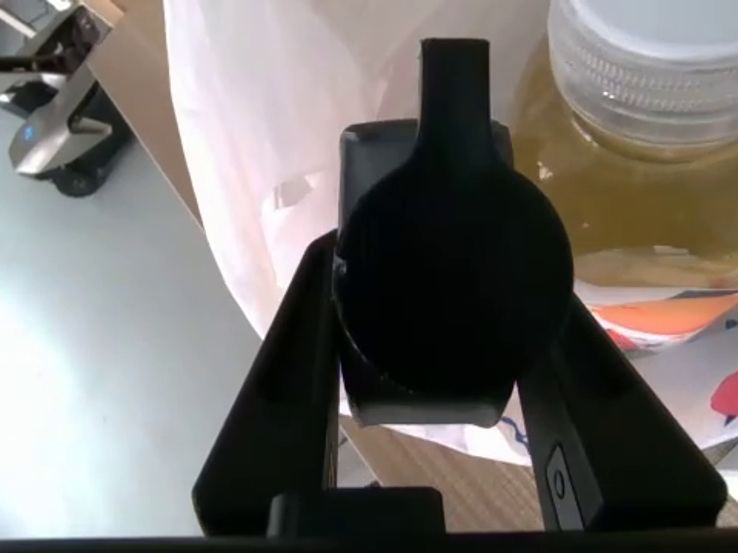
Could you estimate how far point column 232, row 66 is from the camera? A rough figure will do.
20 cm

Distance of point column 222, row 504 from the lens? A rough figure will do.
6 cm

Guess how far point column 189, row 301 is from the lens. A rough figure will do.
137 cm

Order point column 592, row 472 and point column 661, row 363 by distance to the camera: which is closest?
point column 592, row 472

What's the z-distance of point column 94, row 266 from the camera? A rough figure will do.
158 cm

